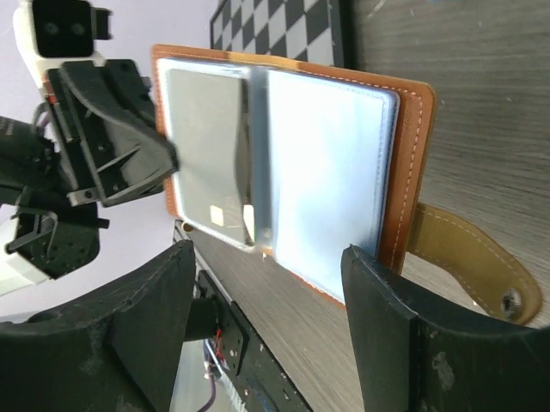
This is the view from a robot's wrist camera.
### is it lined up with the black-and-white chessboard near (290, 29) within 2.3 cm or not
Write 1 for yes and 0 for no.
0

### From the tips of the fingers, how far forward along the approach axis is the black-and-white chessboard near (290, 29)? Answer in centimeters. Leave out the unit.
30.5

### How far must I translate sideways so my jaws align with the brown card holder near (426, 232)? Answer in centimeters. Leave out the unit. Positive means right.
5.8

